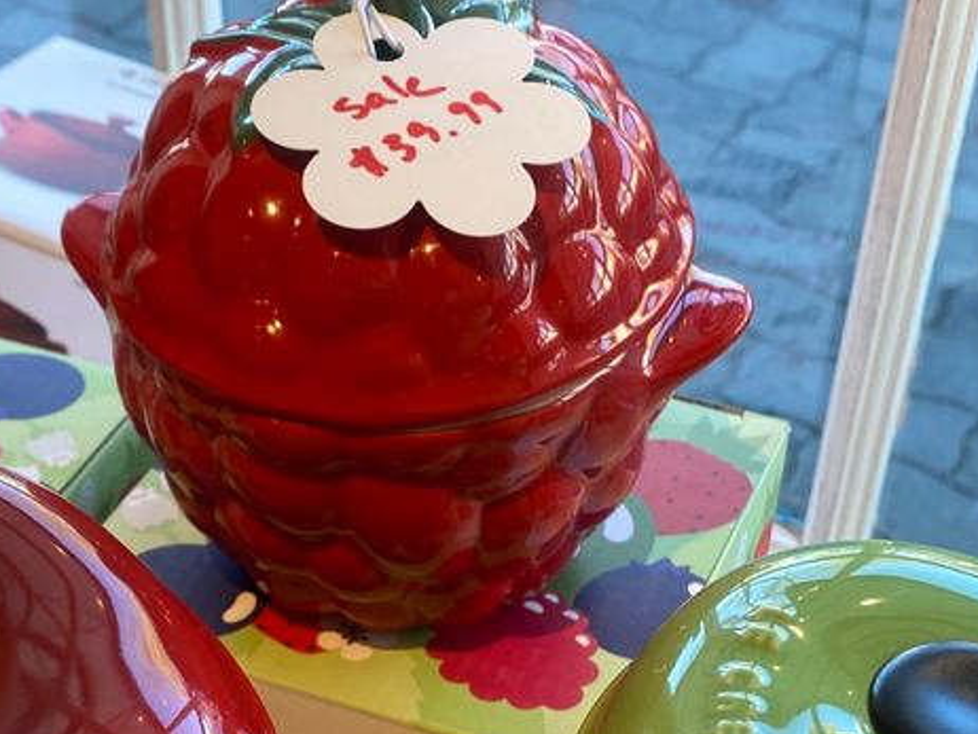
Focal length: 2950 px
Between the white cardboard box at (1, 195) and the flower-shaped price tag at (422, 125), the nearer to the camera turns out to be the flower-shaped price tag.
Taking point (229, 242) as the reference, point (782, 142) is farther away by 20.3 inches.
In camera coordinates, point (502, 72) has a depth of 20.3 inches.
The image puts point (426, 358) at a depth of 19.9 inches.
